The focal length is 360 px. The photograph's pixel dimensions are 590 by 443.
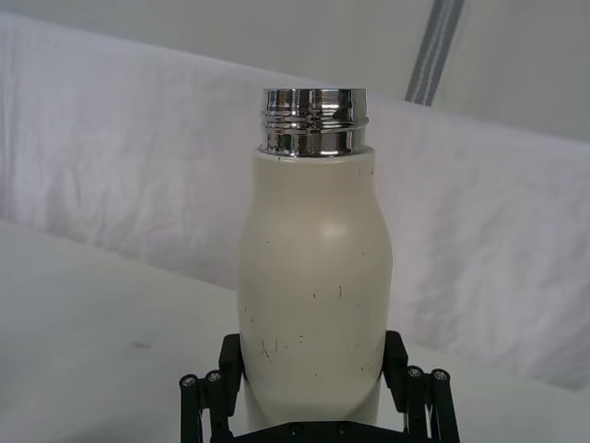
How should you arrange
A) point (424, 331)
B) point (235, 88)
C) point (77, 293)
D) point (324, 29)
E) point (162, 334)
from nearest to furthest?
point (162, 334) → point (77, 293) → point (235, 88) → point (424, 331) → point (324, 29)

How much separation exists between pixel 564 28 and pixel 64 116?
0.866m

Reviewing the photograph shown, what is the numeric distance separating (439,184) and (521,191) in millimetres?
108

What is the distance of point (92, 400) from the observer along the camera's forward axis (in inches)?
12.08

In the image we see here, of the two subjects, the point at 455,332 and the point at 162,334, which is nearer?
the point at 162,334

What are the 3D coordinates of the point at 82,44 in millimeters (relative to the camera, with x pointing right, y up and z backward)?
(-327, 276, -544)

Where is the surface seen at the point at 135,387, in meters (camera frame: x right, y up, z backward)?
(-0.148, -0.146, -0.329)

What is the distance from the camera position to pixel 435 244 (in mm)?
524

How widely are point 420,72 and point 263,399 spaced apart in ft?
2.240

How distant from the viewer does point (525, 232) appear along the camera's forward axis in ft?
1.633

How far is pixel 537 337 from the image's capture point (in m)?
0.528

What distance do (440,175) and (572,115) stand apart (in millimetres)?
374

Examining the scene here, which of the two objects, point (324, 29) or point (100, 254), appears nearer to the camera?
point (100, 254)

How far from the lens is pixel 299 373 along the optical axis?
14.4 cm

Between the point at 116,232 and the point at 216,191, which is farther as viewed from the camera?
the point at 116,232

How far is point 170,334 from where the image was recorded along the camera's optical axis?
16.05 inches

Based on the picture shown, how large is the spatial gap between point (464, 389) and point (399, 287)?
0.166m

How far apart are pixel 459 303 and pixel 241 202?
14.19 inches

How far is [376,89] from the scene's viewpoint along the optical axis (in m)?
0.710

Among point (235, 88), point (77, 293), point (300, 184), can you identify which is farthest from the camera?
point (235, 88)

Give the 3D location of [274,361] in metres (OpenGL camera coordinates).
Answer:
(-0.010, -0.054, -0.145)

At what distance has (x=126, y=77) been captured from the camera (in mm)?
543

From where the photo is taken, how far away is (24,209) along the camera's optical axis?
631 millimetres
